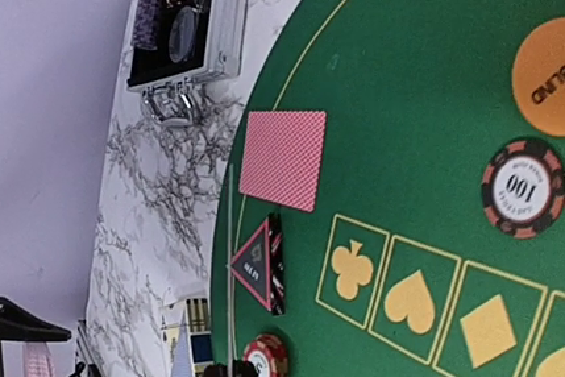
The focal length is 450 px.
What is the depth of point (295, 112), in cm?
30.4
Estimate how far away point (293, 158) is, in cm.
30.0
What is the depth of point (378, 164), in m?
0.237
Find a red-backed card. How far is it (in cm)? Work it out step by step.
Location: (283, 141)
Endpoints: (276, 202), (288, 112)
Apparent size = √((288 - 276)² + (202 - 112)²) = 91 px
Physical size ≈ 6.3 cm
Depth = focal length × physical size / apparent size = 450 × 6.3 / 91 = 31.2 cm
